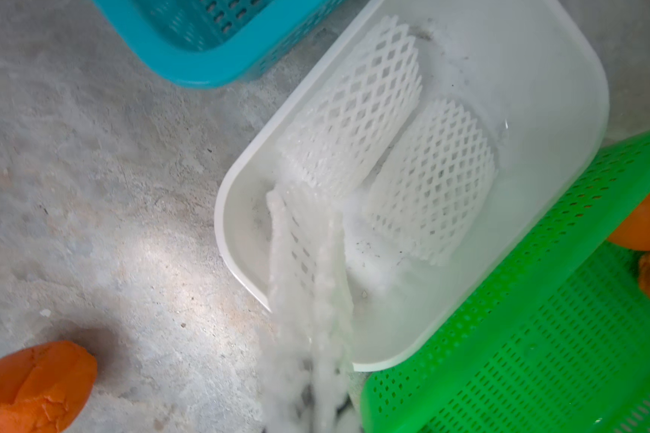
[request] Turn this photo upside down. Is the orange near column 27, row 395 then to the left or right of the gripper?
a. left
b. right
[reply] b
[request] Of the gripper's left or right sides in the wrist camera view, which one has the orange near column 27, row 395?
a. left
b. right
[reply] a
